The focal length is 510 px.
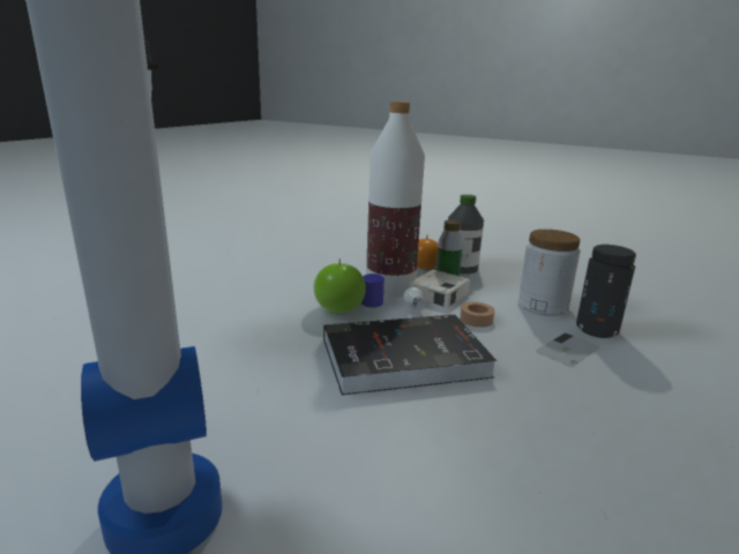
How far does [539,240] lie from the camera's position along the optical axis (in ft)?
2.55

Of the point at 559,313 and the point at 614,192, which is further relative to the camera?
the point at 614,192

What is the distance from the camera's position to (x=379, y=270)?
0.84 meters

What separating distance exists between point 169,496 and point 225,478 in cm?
8.5

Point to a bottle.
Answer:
(469, 232)

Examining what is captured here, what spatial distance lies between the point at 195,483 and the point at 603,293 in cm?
58.0

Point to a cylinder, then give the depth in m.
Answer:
[373, 290], 0.804 m

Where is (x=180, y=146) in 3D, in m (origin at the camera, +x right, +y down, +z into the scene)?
(-0.925, -0.642, 2.484)

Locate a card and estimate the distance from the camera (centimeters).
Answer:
[567,349], 70.8 centimeters

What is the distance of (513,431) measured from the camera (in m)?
0.54

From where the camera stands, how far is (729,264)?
107.5cm

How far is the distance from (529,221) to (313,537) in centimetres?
112.3

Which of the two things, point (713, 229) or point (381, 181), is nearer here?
point (381, 181)

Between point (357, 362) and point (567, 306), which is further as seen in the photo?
point (567, 306)

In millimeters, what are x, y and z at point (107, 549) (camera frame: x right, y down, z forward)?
(-199, 207, 385)

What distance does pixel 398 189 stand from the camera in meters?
0.79

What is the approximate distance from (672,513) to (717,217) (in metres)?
1.32

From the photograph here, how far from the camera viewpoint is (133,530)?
1.204ft

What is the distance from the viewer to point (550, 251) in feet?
2.53

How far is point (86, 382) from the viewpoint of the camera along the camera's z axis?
34.0 centimetres
